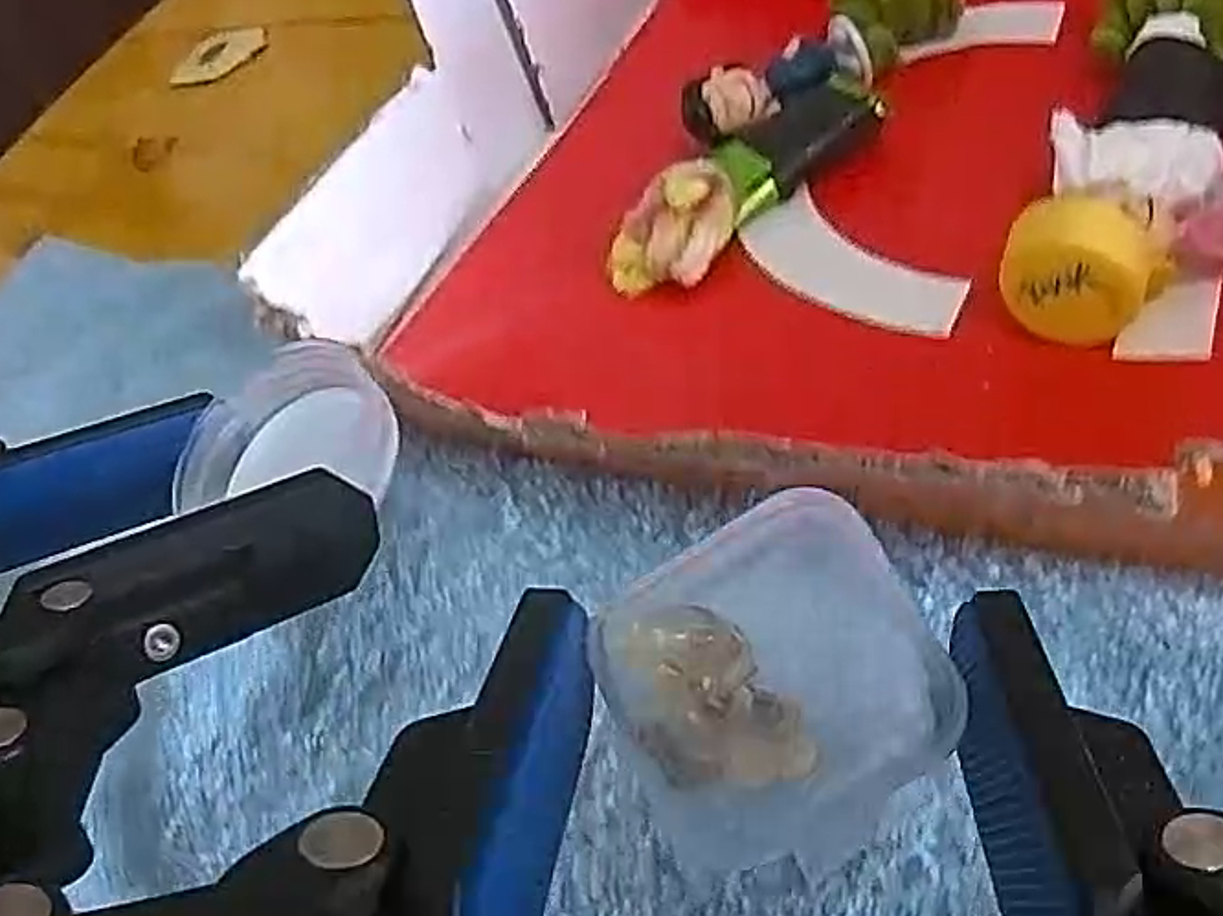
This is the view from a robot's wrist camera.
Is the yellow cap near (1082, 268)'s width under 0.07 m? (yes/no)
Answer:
yes
